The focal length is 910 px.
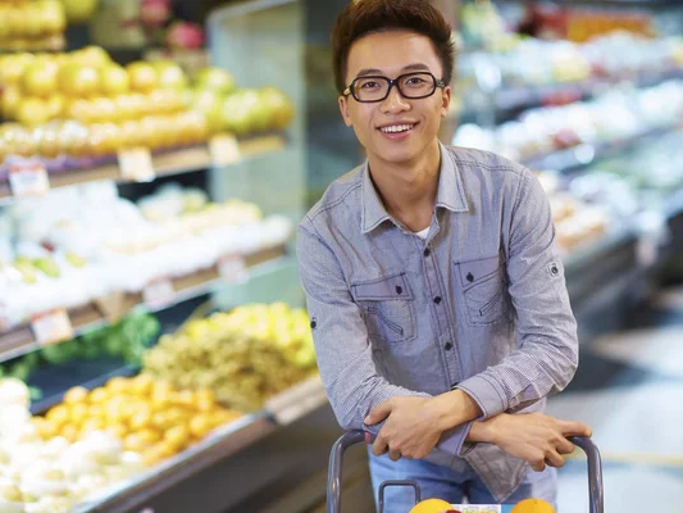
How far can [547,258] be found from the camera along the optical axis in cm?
188

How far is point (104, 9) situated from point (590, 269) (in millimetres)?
3553

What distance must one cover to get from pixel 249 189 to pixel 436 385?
2.50m

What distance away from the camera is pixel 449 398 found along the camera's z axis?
1.72 meters

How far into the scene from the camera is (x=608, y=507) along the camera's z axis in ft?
12.0

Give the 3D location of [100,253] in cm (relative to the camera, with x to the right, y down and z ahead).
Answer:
(-88, -1, 332)

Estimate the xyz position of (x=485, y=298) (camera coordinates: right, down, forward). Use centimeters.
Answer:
(30, 9, 194)

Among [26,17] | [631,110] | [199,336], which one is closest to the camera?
[26,17]

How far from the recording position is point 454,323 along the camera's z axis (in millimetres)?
1962

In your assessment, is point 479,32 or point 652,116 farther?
point 652,116

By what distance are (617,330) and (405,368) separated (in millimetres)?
4797

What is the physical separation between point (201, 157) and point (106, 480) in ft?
4.40

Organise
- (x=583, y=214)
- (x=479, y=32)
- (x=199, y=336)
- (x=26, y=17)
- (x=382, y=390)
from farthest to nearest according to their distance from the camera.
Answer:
(x=583, y=214) > (x=479, y=32) > (x=199, y=336) > (x=26, y=17) > (x=382, y=390)

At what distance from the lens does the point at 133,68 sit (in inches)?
143

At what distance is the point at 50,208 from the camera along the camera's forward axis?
3484mm

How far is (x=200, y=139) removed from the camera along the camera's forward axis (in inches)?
142

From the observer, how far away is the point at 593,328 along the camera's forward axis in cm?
592

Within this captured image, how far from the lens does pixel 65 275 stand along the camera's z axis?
10.2 ft

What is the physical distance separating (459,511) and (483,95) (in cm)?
358

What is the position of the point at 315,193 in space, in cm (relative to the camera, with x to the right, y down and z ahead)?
(-12, -30, 428)

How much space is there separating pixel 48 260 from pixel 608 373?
351cm

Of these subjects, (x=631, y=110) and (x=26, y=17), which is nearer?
(x=26, y=17)

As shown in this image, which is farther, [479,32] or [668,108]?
[668,108]
